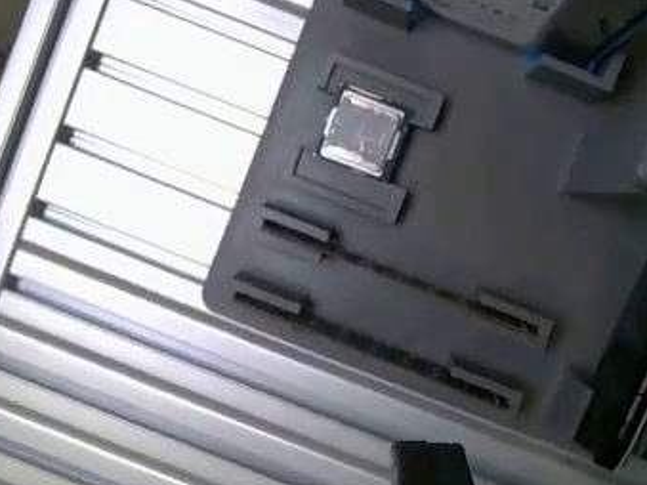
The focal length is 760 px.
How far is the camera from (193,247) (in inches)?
14.86

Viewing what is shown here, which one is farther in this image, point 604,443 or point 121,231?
point 121,231

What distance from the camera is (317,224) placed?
36.1 centimetres

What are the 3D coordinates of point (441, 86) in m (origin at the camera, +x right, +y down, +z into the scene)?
(0.056, -0.074, 0.354)

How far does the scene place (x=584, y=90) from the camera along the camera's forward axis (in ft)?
1.08

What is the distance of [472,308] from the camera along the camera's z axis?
354mm

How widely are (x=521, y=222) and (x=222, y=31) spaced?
172 millimetres

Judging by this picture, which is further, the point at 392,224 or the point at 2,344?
the point at 2,344

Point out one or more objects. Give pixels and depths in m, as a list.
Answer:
- grey holder (527, 228): 0.355 m
- ram (403, 279): 0.362 m

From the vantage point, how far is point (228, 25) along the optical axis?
0.37 metres

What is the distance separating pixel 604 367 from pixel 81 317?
25.2cm

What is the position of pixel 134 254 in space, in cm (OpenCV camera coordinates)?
(-9.3, 0.6, 38.1)

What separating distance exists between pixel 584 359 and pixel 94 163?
0.26 m

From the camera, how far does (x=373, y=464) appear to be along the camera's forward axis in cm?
37.6

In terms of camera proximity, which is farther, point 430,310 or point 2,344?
point 2,344

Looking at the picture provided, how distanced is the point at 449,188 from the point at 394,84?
0.181ft

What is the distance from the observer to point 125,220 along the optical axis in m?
0.38

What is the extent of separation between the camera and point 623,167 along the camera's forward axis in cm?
26.6
